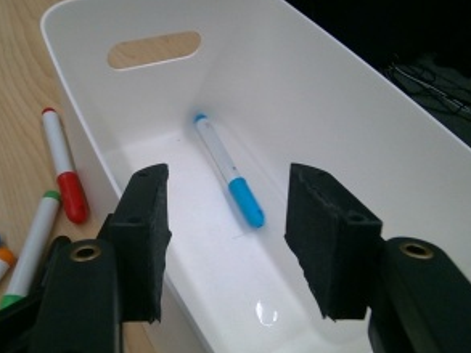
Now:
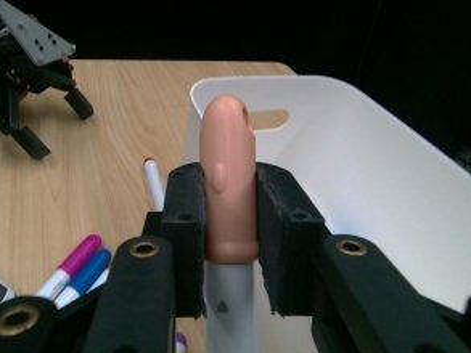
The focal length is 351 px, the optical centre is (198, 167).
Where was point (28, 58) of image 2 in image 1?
out of view
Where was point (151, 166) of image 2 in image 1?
[50, 118]
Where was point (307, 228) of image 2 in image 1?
on the gripper
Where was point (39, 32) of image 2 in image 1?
out of view
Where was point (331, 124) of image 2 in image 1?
[254, 44]
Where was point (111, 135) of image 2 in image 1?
[2, 85]
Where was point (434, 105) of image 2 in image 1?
[392, 9]
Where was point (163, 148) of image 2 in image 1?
hidden
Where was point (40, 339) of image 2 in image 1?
on the gripper
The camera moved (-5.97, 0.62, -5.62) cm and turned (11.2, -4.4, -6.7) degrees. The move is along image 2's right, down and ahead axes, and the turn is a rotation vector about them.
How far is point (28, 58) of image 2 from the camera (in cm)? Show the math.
Same point in image 1: out of view, so can't triangulate
Depth ≈ 35.7 cm
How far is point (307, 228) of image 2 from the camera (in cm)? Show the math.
Same point in image 1: it moves with the camera, so can't triangulate
Depth ≈ 7.3 cm
